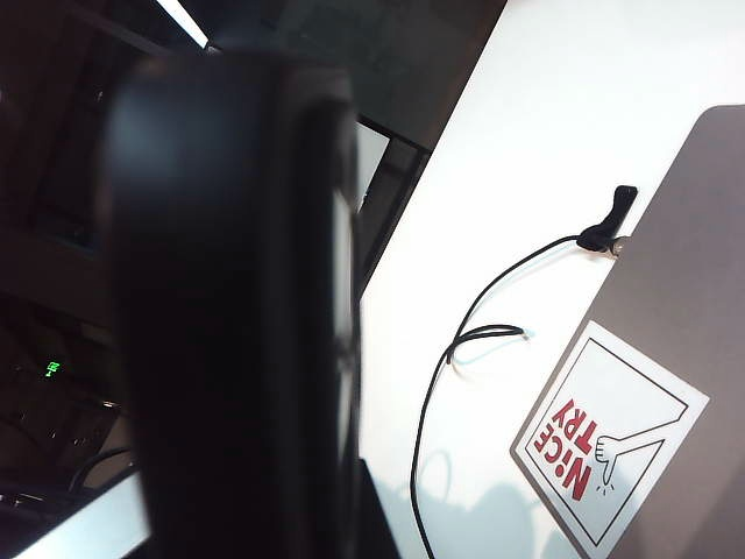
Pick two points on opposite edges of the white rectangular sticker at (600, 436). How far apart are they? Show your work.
Physical span ~ 9.1 cm
Edge pixels: (554, 508), (650, 359)
Span in the image = sqrt((650 - 554)**2 + (508 - 359)**2) = 177 px
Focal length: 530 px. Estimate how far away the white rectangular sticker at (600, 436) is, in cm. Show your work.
Distance from the camera = focal length * physical span / span in the image = 530 * 9.1 / 177 = 27.2 cm
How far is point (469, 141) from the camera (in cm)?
67.2
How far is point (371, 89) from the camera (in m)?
3.49
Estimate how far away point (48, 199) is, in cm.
384.7
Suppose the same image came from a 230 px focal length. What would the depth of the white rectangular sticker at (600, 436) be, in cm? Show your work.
Distance from the camera = focal length * physical span / span in the image = 230 * 9.1 / 177 = 11.8 cm
